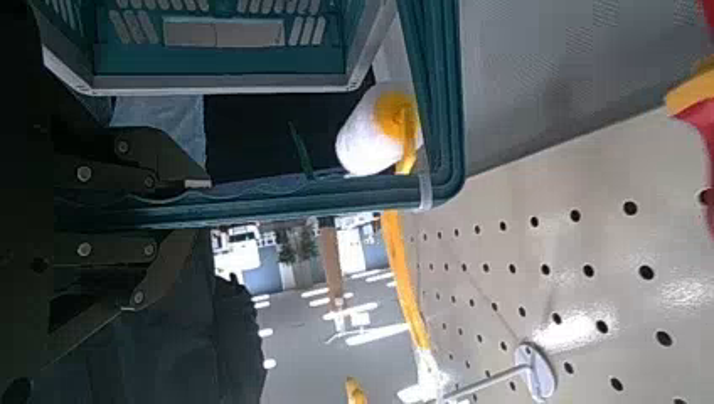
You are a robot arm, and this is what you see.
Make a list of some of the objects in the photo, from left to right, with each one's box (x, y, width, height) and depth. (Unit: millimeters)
1. white yellow plush toy: [335, 84, 88, 91], 195 mm
2. metal pegboard hook: [443, 343, 114, 61], 233 mm

